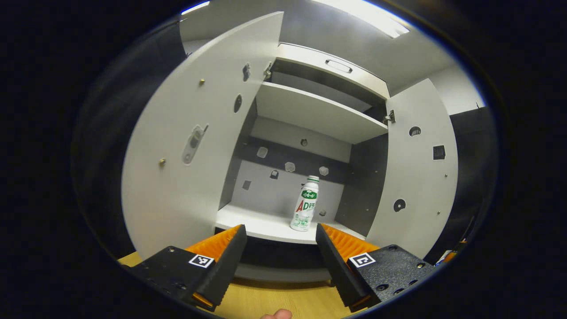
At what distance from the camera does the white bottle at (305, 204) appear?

39.7 cm.

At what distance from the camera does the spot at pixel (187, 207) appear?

15.8 cm.

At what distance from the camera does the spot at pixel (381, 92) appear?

40.4 cm.

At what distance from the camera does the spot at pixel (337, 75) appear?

39.9 cm.

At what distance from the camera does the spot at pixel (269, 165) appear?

58.7 cm.

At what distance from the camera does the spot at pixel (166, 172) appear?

10.5 cm.

